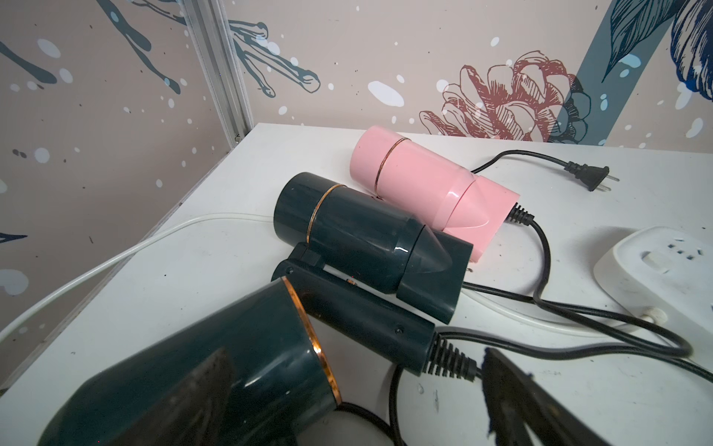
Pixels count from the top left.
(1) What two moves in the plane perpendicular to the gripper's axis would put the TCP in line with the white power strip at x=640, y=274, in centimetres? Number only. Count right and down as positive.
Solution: (+22.2, +3.7)
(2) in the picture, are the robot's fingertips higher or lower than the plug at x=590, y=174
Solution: lower
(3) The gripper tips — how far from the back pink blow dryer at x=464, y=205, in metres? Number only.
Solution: 0.178
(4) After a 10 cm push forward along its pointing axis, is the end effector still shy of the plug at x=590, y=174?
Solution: yes
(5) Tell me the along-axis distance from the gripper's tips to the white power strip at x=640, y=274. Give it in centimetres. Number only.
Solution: 9.2
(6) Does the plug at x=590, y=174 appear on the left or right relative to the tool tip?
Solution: right
